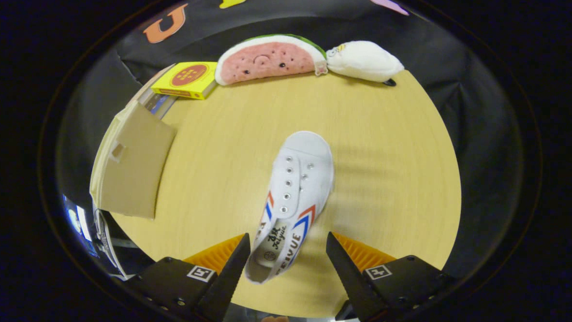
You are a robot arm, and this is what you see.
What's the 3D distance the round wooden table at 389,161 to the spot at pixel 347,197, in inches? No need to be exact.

4 inches

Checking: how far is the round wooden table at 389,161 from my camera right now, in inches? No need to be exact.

8 inches

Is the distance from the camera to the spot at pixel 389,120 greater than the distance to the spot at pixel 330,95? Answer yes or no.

No

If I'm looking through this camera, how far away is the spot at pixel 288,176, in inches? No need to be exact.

7 inches

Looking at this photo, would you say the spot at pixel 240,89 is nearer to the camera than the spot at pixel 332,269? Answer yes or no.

No

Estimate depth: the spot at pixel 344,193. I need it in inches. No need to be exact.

8 inches

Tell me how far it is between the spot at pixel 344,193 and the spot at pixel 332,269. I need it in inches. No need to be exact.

5 inches

